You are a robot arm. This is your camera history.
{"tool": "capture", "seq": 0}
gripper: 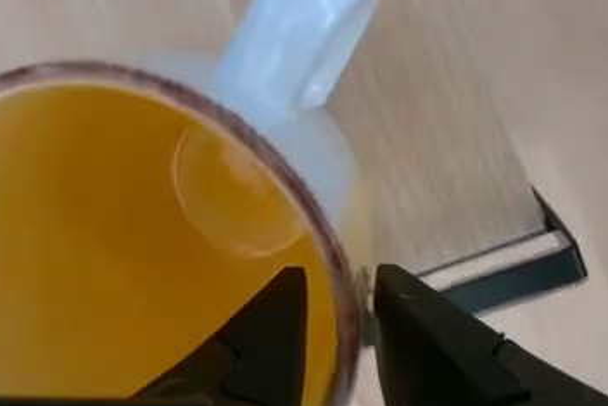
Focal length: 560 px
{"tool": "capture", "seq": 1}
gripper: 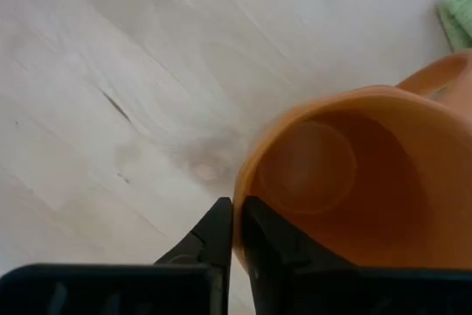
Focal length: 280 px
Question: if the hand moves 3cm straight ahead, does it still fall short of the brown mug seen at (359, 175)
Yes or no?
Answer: yes

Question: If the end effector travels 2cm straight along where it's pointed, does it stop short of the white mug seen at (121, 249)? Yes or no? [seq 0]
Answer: yes

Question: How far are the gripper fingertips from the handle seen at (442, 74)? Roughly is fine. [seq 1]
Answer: 11cm

